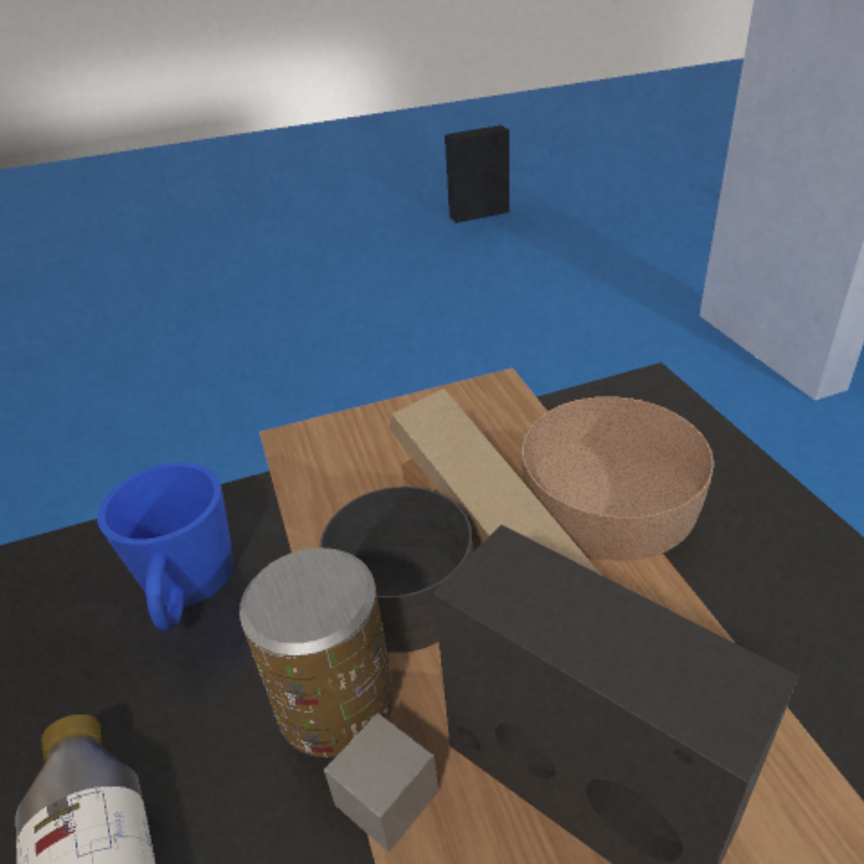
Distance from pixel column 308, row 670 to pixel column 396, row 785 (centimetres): 7.6
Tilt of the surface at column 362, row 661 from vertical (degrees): 0
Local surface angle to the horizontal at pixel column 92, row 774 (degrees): 29
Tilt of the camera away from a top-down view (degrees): 52
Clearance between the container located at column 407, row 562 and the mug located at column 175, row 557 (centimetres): 7.9
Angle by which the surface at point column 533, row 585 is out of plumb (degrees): 90
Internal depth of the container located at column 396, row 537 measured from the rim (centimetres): 5.8
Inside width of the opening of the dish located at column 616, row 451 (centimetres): 14.5
